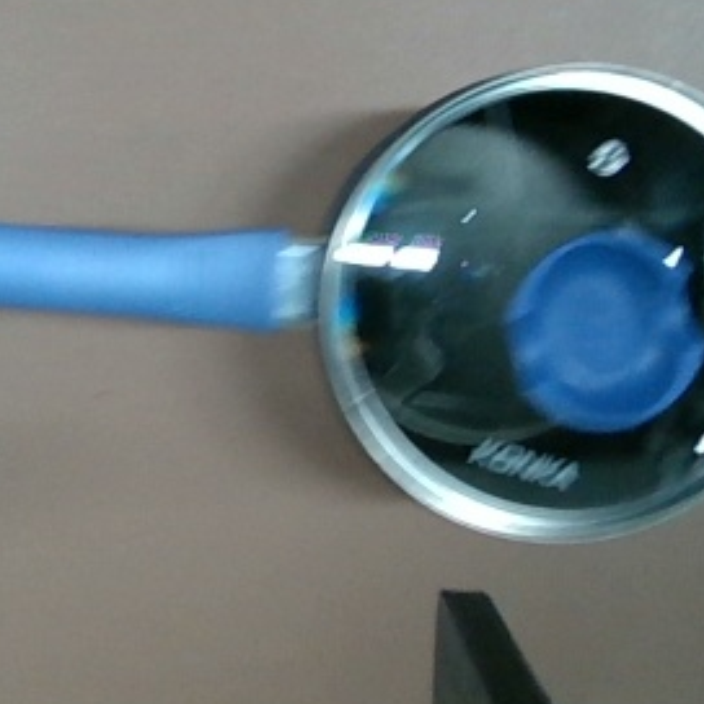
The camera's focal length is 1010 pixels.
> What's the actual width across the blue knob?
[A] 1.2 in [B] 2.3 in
B
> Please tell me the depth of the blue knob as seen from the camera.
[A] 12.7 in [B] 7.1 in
A
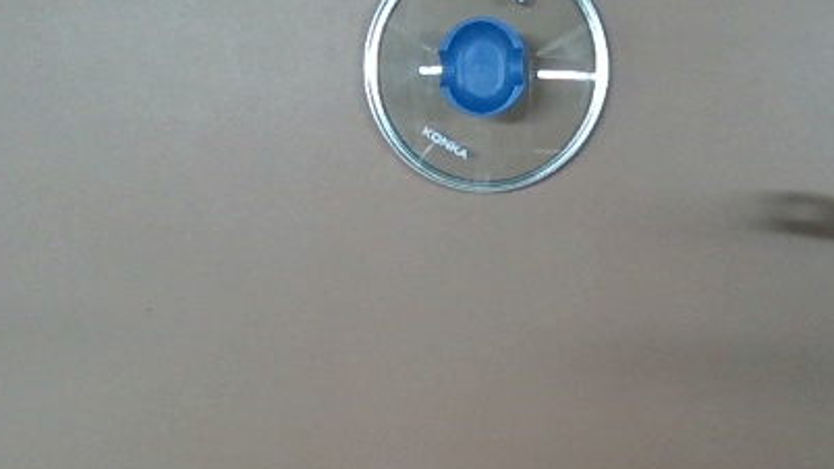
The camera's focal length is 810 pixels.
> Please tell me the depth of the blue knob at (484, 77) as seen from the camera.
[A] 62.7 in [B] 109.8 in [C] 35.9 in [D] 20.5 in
D
